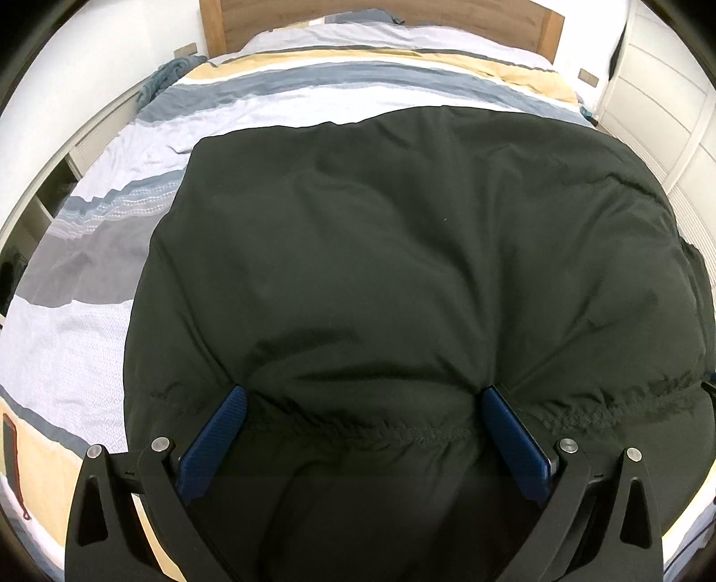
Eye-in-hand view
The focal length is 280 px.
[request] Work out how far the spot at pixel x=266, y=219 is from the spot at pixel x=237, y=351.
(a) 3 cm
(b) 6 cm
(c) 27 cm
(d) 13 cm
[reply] b
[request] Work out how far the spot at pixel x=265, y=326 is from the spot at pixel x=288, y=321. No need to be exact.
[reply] 1 cm
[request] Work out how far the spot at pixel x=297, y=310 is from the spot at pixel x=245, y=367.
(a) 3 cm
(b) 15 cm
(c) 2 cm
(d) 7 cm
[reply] a
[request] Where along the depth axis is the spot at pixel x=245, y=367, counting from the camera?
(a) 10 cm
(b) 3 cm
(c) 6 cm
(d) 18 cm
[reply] a
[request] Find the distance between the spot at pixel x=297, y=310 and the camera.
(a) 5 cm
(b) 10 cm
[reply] b
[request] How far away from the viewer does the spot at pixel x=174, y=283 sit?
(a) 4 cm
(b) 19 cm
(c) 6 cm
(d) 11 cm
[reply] d
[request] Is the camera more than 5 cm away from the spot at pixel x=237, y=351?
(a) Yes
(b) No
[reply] a
